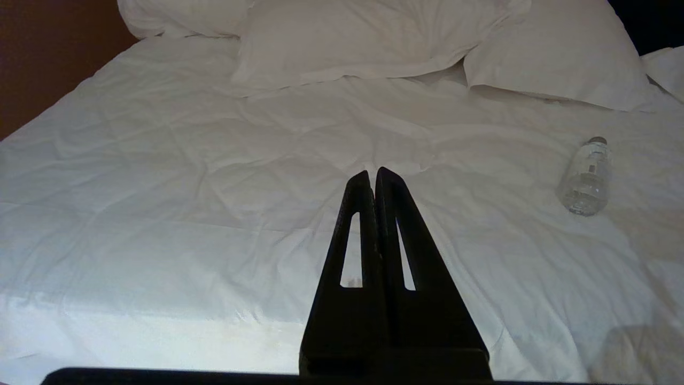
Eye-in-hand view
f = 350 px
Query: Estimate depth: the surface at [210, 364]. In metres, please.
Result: 0.499 m
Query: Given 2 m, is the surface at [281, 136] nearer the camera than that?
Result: yes
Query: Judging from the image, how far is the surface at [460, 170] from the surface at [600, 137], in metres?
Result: 0.331 m
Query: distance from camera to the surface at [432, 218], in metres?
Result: 0.578 m
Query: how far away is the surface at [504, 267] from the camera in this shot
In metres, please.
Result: 0.511 m
